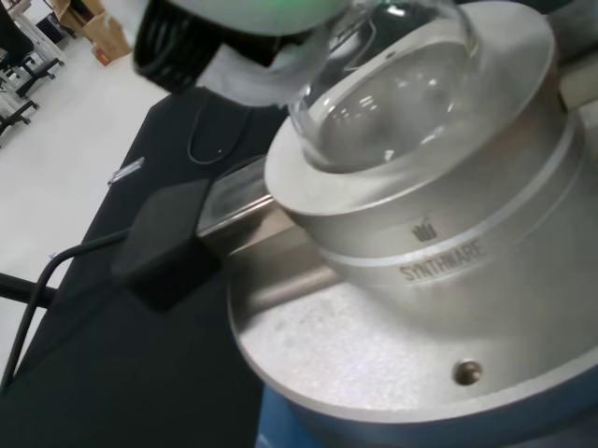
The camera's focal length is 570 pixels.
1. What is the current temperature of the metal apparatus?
The temperature of the metal apparatus cannot be determined from the photo.
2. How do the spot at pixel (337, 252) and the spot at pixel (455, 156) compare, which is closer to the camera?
spot at pixel (455, 156)
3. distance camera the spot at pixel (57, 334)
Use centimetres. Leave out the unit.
44.1
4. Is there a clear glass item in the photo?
Yes, there is.
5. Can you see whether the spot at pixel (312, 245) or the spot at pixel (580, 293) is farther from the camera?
spot at pixel (312, 245)
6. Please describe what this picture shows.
The picture shows a close, tilted view of a silver metal apparatus marked "SYNTHWARE" holding a clear glass vessel on a black surface, with a pale floor and some furniture in the background.
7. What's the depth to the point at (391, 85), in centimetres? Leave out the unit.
13.1
